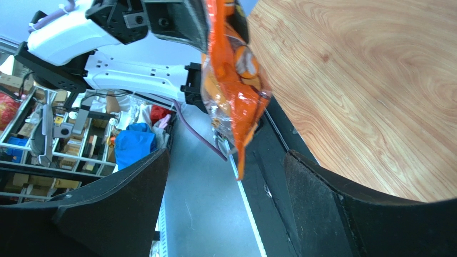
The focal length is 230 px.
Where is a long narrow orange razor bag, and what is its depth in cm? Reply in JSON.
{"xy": [235, 88], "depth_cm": 11.8}
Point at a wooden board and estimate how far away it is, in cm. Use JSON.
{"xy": [357, 55], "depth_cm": 34.3}
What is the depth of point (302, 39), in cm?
45.1
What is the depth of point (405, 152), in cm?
26.1
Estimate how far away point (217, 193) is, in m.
0.528
